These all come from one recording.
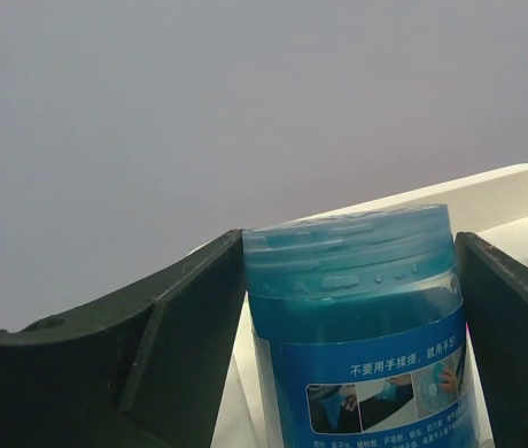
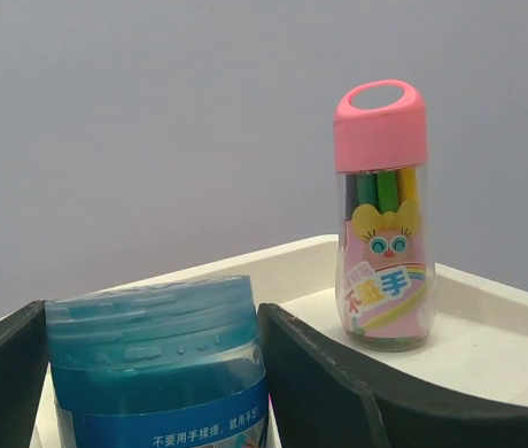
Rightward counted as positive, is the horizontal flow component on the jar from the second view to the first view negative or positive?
Positive

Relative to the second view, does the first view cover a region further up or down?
Down

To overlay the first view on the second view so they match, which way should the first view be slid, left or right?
Left

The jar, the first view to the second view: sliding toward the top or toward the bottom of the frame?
Toward the bottom

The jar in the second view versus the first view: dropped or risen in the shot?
Dropped

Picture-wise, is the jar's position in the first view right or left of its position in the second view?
Right

